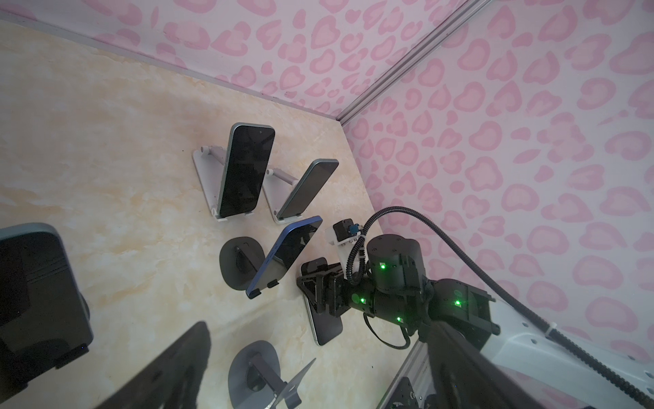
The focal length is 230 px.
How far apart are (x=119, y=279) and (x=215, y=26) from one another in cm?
42.1

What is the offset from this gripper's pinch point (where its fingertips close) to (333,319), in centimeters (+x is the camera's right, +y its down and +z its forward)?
(2.9, 17.0, 37.1)

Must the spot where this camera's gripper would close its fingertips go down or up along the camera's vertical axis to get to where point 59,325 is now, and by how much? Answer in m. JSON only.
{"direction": "down", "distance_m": 0.037}

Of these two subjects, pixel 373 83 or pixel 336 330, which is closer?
pixel 336 330

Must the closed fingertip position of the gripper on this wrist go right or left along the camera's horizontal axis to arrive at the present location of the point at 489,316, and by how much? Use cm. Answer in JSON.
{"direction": "right", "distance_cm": 21.2}

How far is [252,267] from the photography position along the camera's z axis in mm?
392

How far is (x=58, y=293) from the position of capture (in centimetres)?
15.9

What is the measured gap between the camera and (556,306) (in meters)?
0.548

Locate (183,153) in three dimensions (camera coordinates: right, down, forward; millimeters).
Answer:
(-228, -79, 383)

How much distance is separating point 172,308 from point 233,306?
0.270 ft

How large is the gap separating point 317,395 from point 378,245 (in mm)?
273

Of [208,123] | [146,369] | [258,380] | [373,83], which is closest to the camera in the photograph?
[146,369]

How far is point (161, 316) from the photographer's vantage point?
0.287m

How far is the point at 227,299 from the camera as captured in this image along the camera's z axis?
34.9 centimetres

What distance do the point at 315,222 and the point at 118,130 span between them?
31.0cm

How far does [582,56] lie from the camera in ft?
1.559

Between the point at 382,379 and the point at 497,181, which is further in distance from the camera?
the point at 497,181

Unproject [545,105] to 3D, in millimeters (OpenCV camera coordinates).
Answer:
(515, -209, 518)

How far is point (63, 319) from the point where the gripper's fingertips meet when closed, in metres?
0.214

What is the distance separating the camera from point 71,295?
168 millimetres

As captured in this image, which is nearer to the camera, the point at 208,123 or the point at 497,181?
the point at 208,123

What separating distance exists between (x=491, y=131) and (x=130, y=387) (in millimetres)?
758

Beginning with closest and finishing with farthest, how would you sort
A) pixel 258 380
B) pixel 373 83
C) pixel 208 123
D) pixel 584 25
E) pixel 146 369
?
pixel 146 369 → pixel 258 380 → pixel 208 123 → pixel 584 25 → pixel 373 83

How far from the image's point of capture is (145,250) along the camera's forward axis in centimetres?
30.1

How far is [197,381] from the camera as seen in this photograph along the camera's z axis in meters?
0.084

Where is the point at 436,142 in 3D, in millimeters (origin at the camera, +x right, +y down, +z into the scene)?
(347, -170, 680)

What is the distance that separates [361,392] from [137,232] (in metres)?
0.483
